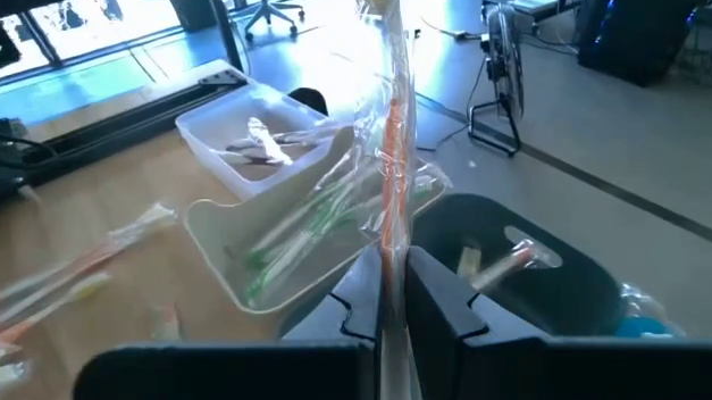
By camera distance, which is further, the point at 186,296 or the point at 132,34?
the point at 132,34

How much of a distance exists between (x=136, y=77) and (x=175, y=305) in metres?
2.906

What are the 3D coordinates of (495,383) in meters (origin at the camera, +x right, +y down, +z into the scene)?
(0.018, 0.024, 0.048)

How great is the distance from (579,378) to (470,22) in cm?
335.1

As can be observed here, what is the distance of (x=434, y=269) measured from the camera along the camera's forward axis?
0.087 meters

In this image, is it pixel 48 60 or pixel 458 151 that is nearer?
pixel 458 151

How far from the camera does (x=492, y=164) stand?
5.727ft

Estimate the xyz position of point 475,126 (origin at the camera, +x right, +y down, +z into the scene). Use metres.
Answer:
(0.635, -0.390, 1.953)

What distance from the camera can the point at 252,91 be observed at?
19.79 inches

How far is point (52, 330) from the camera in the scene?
0.326 meters

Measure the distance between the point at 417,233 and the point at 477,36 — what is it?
2826 mm

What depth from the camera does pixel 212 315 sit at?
324 mm

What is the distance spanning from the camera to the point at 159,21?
313.3 cm

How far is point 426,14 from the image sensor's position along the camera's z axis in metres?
3.134

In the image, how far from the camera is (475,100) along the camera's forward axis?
2.115 meters

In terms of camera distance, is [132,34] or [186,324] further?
[132,34]

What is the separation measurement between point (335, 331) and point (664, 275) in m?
1.625
